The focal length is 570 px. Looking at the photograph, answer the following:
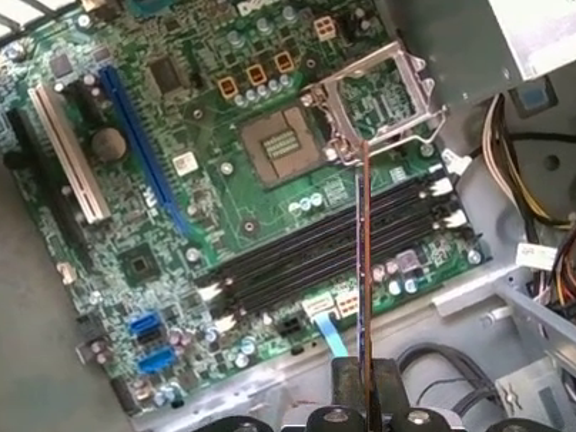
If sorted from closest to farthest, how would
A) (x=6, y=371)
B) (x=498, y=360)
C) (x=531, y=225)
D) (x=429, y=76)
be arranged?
(x=6, y=371) → (x=429, y=76) → (x=531, y=225) → (x=498, y=360)

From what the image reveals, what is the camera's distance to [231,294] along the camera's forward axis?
34.5 cm

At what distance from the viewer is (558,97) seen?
0.341 metres

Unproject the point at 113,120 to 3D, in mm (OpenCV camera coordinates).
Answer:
(-106, -58, 349)

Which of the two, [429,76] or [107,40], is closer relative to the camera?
[429,76]

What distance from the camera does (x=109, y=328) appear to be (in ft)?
1.179

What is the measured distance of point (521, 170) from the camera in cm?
34.5

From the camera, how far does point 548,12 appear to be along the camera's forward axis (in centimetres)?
19.3

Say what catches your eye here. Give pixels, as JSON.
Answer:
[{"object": "ram", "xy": [364, 268]}]

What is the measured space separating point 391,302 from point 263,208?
0.098 metres

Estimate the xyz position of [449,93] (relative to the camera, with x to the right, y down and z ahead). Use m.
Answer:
(0.086, -0.065, 0.291)

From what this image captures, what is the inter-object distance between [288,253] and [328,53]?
123 mm

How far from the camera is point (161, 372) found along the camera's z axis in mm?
359

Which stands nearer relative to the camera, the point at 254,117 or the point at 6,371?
the point at 6,371

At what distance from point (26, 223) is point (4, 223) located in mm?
19

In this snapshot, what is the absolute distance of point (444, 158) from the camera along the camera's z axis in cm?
34.5

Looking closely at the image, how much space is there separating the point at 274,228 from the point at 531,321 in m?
0.158

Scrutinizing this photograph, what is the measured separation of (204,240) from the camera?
352 mm
